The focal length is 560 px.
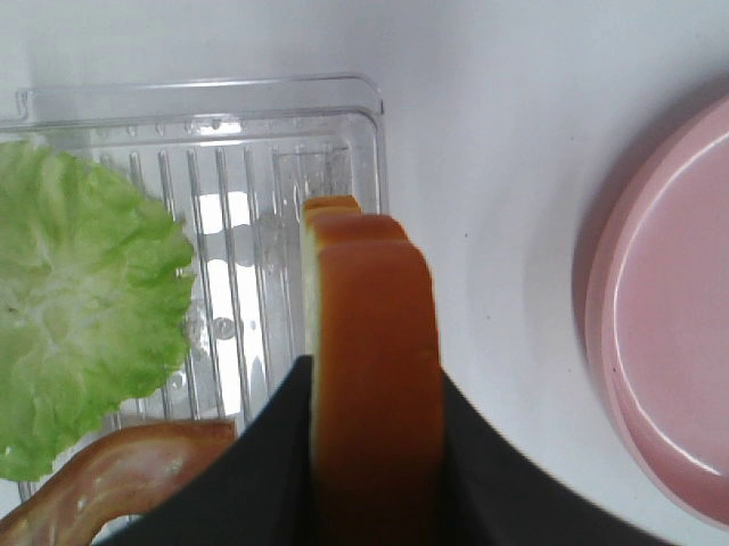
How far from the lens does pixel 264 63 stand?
9.02 inches

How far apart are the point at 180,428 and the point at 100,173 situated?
112 mm

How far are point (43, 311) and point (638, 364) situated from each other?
0.824 ft

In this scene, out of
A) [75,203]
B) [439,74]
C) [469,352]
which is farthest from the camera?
[469,352]

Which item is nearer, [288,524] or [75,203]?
[288,524]

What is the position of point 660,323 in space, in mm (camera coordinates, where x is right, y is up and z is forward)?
(136, -35, 258)

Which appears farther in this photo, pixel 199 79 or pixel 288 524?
pixel 199 79

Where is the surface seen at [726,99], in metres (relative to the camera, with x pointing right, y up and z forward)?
(0.147, 0.060, 0.229)

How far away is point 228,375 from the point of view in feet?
0.812

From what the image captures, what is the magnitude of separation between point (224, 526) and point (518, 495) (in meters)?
0.035

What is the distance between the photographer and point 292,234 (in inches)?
9.47

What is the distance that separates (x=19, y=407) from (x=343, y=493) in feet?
0.589

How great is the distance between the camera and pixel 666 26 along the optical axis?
24.4 centimetres

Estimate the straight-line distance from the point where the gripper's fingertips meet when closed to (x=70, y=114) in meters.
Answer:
0.134

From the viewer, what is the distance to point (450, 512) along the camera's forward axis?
7.4 cm

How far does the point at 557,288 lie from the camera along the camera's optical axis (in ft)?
0.846

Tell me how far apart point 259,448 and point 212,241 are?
16.7cm

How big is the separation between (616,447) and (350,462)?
24.2 centimetres

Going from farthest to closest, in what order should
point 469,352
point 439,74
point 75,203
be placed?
point 469,352
point 439,74
point 75,203

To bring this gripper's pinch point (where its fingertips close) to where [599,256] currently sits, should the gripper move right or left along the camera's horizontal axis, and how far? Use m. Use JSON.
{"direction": "right", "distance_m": 0.101}

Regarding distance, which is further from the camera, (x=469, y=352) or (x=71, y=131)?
(x=469, y=352)

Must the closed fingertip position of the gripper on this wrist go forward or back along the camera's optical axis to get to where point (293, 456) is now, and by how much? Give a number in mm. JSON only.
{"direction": "back", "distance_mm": 41}

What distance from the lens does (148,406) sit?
0.246 meters

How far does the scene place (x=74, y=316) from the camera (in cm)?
22.2

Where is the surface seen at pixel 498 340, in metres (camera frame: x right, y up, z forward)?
(0.062, -0.043, 0.259)

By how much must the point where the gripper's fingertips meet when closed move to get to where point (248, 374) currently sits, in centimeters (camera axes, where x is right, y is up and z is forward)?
(-5.0, -2.4, 12.7)

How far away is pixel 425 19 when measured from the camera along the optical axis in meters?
0.233
